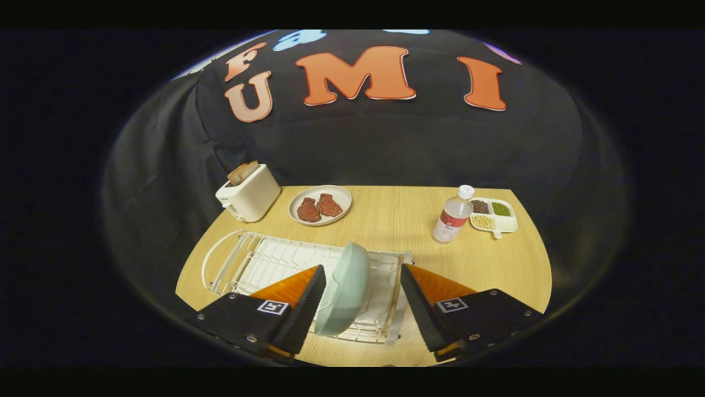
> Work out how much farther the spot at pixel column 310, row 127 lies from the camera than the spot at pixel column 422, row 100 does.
Around 0.163 m
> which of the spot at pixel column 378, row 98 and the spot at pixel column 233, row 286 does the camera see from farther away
The spot at pixel column 378, row 98
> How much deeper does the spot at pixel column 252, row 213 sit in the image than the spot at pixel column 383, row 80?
Around 0.099 m
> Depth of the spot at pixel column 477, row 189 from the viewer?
Around 0.512 m
